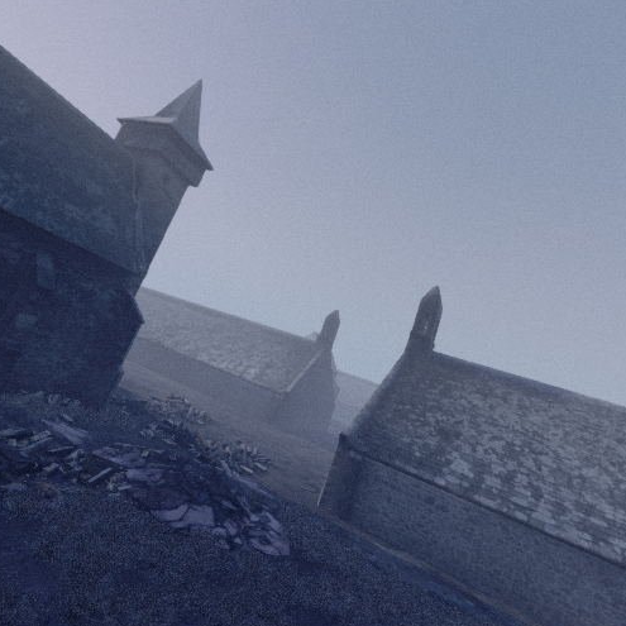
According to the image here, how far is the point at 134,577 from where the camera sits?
29.4ft

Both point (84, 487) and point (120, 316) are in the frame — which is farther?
point (120, 316)

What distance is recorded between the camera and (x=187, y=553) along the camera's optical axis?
10005 mm

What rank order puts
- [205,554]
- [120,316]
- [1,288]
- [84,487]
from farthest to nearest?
1. [120,316]
2. [1,288]
3. [84,487]
4. [205,554]

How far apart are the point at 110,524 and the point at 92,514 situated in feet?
1.58

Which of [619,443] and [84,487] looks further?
[619,443]

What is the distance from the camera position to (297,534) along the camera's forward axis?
13908 mm

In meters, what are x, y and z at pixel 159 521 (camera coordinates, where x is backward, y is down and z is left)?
(-11.39, 5.56, 4.12)

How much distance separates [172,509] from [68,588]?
16.2 feet

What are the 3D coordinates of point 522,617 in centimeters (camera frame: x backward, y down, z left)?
(-1492, 1041, -723)

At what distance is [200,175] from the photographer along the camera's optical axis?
2501cm

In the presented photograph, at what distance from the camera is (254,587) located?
9.77 m

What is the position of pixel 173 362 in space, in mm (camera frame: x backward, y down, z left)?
(-44322, 5164, 15045)

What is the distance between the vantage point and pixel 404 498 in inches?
699

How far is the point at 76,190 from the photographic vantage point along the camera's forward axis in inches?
710

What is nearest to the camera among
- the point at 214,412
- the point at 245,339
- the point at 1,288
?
the point at 1,288

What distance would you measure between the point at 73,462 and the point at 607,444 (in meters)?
21.7

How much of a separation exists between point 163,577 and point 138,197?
18.6 metres

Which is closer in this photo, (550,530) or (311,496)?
(550,530)

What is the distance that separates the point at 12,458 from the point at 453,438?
1679cm

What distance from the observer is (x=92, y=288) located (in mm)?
18688

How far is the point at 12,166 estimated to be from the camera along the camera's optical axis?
1527cm

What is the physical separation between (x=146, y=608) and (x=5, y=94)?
1882cm
